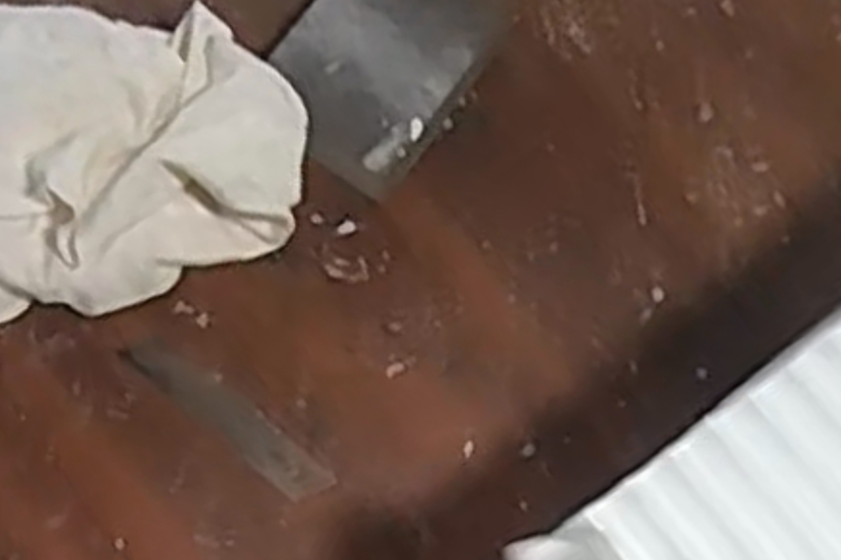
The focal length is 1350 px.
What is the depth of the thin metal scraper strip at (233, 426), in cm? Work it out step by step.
Endpoints: (139, 342), (319, 494)
True size ≈ 9.5 cm
Size in the image = sqrt((319 - 139)^2 + (494 - 342)^2) = 236 px
Distance = focal length * true size / size in the image = 1350 * 9.5 / 236 = 54.3 cm
